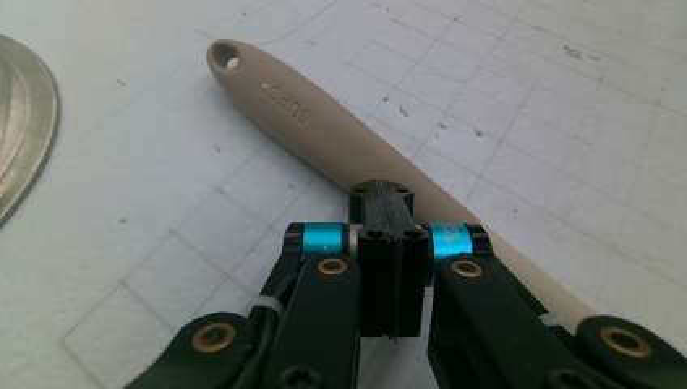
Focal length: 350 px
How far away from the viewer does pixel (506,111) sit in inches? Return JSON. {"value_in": 5.6}
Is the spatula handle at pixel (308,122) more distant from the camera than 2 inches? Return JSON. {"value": true}
